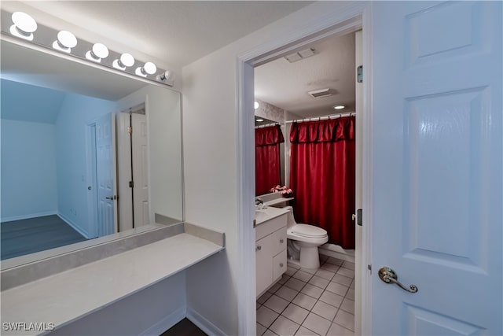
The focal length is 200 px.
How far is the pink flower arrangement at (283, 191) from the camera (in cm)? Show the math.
Opposite edges: (271, 188), (293, 195)
Real size ~ 34.9 cm
Size in the image = sqrt((293 - 271)**2 + (195 - 188)**2) = 23 px
Distance from the camera = focal length * real size / size in the image = 200 * 34.9 / 23 = 303.5 cm
